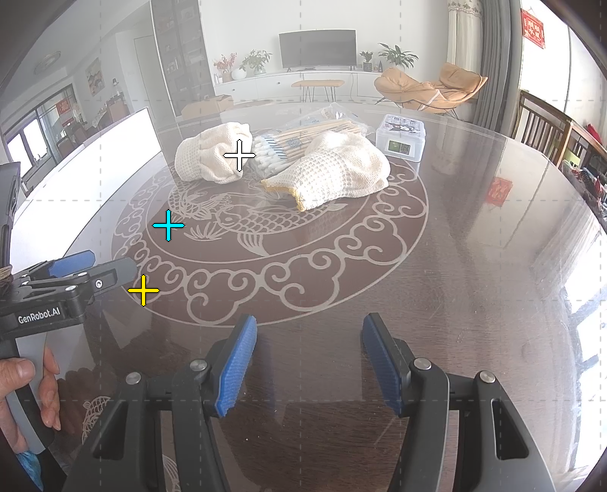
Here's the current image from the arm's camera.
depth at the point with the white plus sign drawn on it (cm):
21.1
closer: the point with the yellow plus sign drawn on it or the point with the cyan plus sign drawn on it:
point with the yellow plus sign drawn on it
